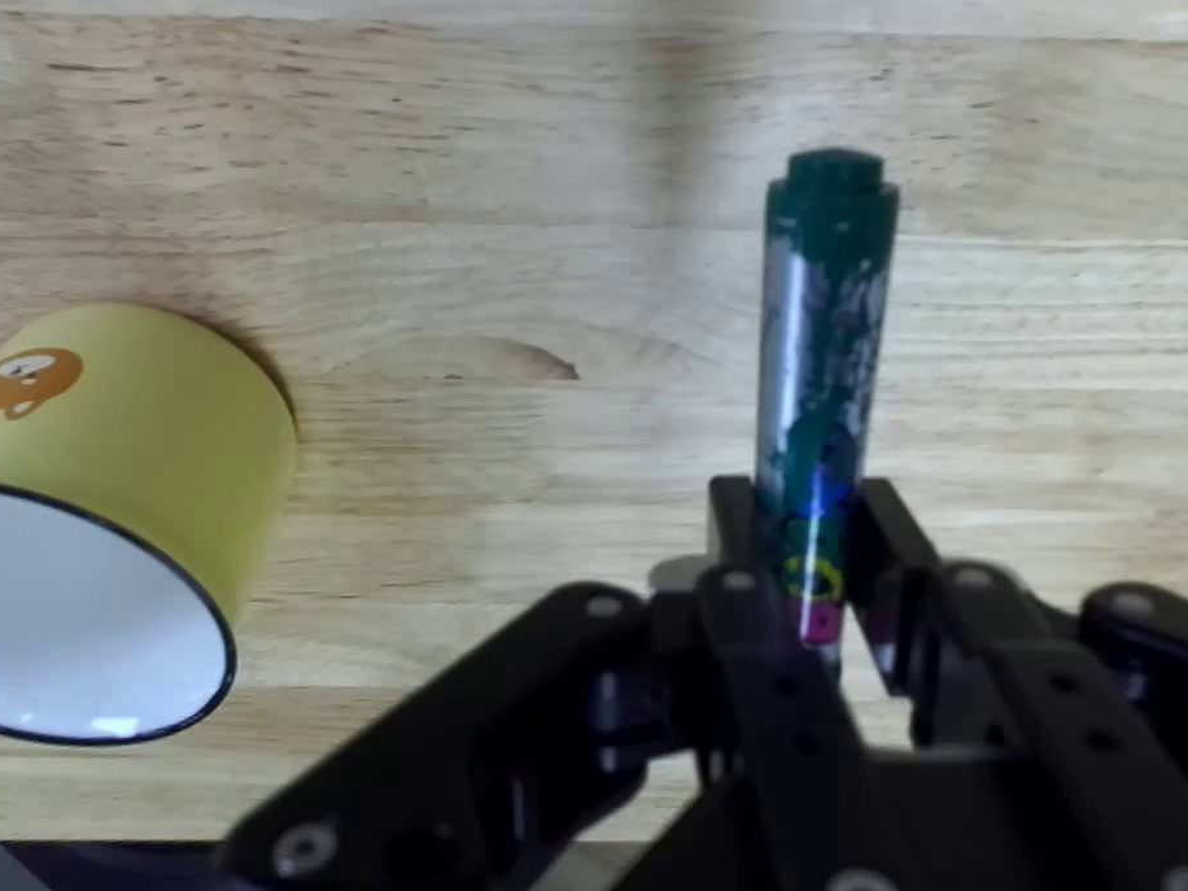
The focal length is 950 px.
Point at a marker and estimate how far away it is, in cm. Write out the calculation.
Pixel: (829, 333)
Edge pixels: (759, 398), (870, 412)
Size in the image = sqrt((870 - 759)^2 + (412 - 398)^2) = 112 px
Actual size ≈ 1.7 cm
Depth = focal length * actual size / size in the image = 950 * 1.7 / 112 = 14.4 cm
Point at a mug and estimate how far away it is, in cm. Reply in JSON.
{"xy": [149, 437], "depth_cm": 22.9}
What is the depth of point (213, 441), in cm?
24.5
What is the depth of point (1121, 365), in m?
0.29
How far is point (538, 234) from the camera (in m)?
0.26
